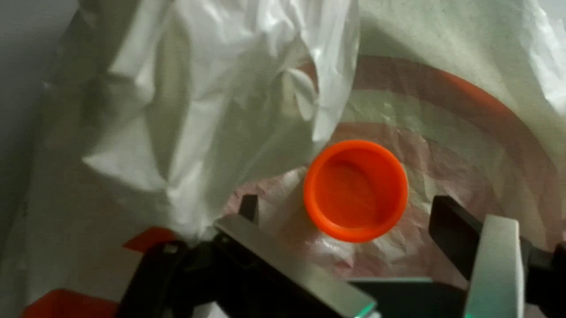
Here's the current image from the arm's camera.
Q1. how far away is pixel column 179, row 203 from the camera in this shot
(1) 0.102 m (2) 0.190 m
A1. 1

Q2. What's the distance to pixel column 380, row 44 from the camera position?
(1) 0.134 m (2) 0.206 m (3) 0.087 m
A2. 2

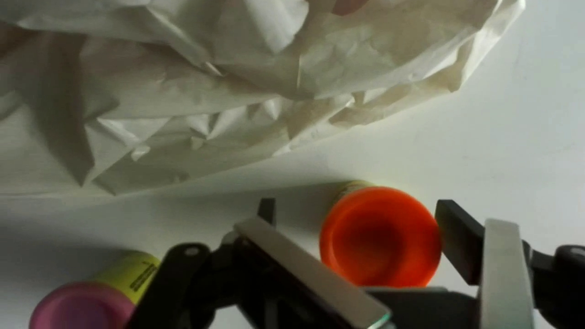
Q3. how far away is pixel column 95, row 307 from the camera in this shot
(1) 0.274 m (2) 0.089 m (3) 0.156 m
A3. 3

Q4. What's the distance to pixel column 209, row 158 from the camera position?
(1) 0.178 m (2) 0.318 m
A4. 1

